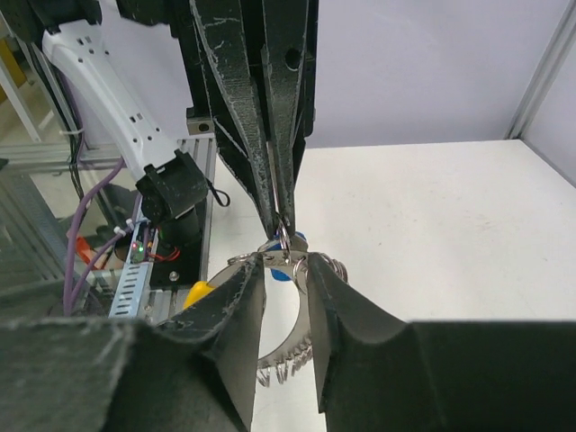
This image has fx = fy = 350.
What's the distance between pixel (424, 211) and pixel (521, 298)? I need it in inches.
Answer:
8 inches.
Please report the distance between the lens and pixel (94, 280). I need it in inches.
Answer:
37 inches.
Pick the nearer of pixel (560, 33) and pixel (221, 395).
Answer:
Pixel (221, 395).
